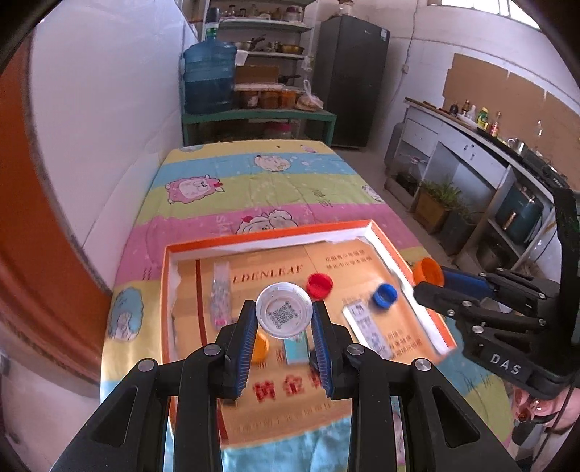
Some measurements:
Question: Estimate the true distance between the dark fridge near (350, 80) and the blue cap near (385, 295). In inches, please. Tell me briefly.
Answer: approx 87.7 in

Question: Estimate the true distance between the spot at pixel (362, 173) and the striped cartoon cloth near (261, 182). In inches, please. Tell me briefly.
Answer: approx 63.9 in

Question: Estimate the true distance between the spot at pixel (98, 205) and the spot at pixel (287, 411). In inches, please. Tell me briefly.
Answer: approx 13.1 in

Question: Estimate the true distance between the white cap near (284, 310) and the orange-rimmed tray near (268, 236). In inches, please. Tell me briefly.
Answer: approx 7.3 in

